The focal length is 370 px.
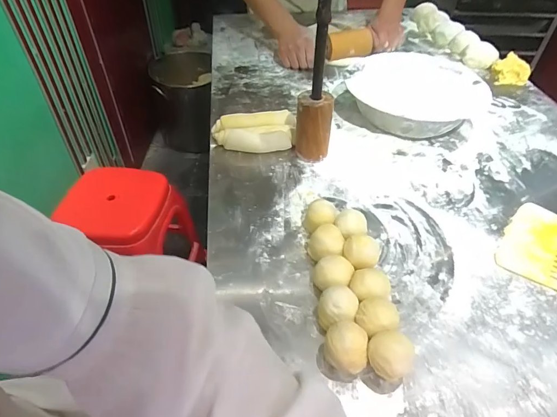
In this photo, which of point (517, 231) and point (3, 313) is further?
point (517, 231)

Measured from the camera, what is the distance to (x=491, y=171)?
68.9 cm

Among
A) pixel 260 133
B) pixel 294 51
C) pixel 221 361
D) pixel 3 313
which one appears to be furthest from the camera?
pixel 294 51

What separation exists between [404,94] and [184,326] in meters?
0.778

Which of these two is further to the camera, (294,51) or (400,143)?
(294,51)

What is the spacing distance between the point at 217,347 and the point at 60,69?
4.017 ft

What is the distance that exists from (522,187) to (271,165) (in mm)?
450

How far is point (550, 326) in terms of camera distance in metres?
0.466

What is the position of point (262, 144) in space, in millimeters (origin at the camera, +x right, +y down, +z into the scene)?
(-31, -125, 719)

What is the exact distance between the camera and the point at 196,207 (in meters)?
1.846

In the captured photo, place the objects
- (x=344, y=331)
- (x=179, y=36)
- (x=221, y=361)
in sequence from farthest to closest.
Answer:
1. (x=179, y=36)
2. (x=344, y=331)
3. (x=221, y=361)

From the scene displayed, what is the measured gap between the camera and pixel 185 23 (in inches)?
92.90

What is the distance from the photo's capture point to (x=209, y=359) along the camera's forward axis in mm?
253

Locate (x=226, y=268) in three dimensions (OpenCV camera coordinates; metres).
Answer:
(-0.074, 0.086, 0.519)

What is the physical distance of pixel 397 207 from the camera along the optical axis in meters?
0.616

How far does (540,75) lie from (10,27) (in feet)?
7.154

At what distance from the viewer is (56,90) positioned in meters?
1.109

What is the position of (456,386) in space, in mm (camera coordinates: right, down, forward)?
(199, 200, 412)

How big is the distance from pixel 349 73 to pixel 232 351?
694 mm

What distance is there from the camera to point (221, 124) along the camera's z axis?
0.736m

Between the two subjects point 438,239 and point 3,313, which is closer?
point 3,313

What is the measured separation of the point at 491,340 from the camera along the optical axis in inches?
17.78

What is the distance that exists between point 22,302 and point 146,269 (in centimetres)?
9.1
